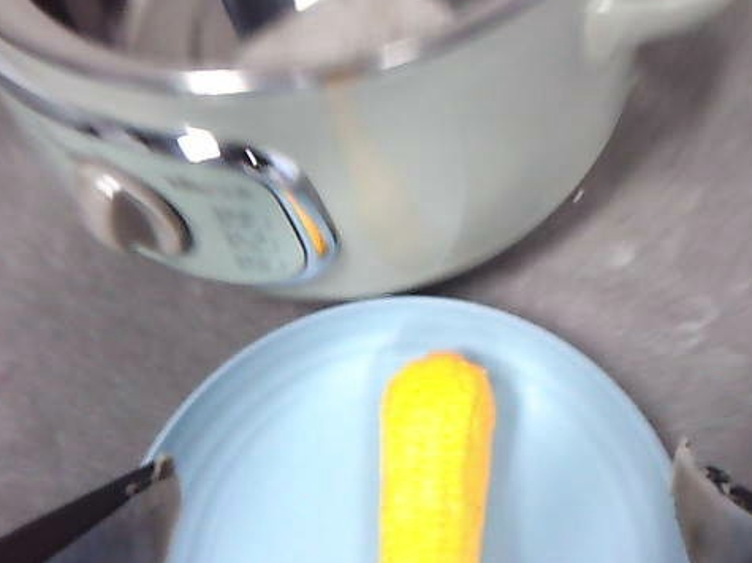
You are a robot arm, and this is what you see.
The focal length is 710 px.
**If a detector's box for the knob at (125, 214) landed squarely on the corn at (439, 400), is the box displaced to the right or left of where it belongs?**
right

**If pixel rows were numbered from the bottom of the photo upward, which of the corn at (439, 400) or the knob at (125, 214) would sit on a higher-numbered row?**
the knob

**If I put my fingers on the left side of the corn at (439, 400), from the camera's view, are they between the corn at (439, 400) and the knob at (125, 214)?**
yes

